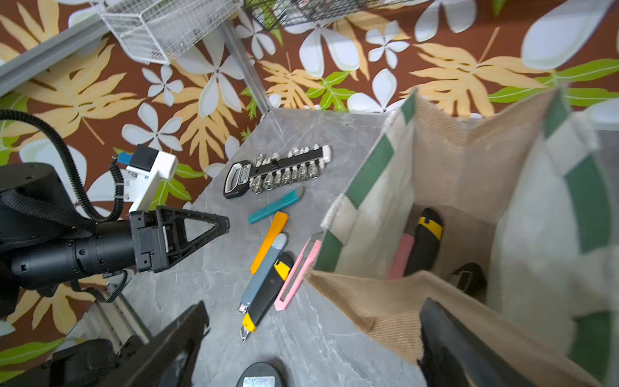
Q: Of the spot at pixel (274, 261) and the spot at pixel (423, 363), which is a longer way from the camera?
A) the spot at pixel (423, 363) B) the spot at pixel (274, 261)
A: B) the spot at pixel (274, 261)
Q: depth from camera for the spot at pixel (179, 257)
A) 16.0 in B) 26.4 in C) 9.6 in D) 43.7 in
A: C) 9.6 in
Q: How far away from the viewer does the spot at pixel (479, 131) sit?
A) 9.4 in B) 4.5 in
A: A) 9.4 in
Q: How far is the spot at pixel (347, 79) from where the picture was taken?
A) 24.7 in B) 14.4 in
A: A) 24.7 in
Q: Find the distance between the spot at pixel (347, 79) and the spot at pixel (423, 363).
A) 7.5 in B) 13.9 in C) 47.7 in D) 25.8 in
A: D) 25.8 in
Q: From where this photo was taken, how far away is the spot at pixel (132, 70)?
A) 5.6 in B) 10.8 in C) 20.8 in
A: C) 20.8 in
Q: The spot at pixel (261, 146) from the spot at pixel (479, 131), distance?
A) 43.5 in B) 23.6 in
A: B) 23.6 in
